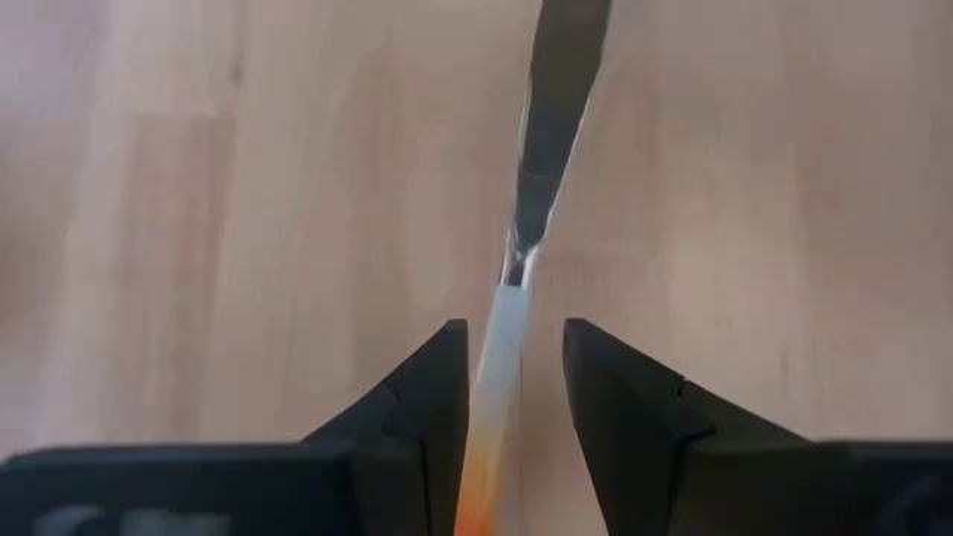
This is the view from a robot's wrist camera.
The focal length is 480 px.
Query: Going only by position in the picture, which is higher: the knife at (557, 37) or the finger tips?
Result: the knife at (557, 37)
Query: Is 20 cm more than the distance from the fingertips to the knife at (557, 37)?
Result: yes
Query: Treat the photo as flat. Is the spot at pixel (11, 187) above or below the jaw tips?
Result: above
